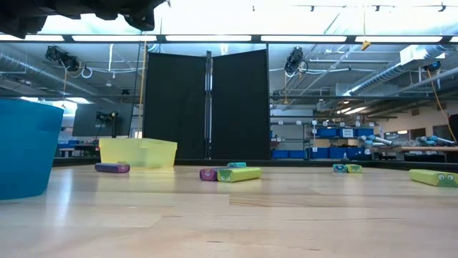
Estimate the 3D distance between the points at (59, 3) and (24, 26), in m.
0.10
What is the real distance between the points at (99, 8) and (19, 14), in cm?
9.3
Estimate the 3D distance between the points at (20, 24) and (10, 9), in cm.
5.1
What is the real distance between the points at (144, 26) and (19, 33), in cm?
15.8
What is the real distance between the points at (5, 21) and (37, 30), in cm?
6.3
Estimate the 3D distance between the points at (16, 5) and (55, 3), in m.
0.04
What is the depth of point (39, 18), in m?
0.31
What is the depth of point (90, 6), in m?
0.24
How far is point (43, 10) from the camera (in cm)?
24.9
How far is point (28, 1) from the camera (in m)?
0.24
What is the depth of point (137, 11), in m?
0.26
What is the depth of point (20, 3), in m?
0.24
